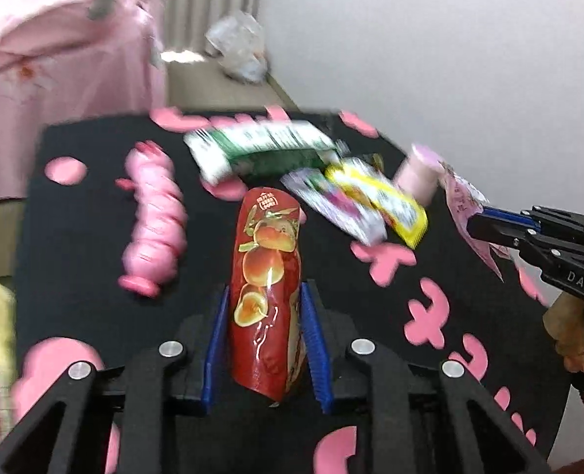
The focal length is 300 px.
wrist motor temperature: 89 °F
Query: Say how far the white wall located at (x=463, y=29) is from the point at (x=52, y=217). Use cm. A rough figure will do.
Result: 89
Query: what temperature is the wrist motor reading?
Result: 89 °F
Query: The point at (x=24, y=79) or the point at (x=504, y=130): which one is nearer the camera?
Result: point at (x=24, y=79)
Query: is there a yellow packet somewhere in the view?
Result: yes, there is
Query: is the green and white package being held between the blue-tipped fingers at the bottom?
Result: no, it isn't
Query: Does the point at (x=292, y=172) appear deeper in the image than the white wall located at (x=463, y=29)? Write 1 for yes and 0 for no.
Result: 0
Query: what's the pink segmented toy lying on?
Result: the pink toy is lying on the black surface with pink spots.
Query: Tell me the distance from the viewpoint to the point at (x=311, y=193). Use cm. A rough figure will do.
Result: 30
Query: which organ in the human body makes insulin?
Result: the pancreas
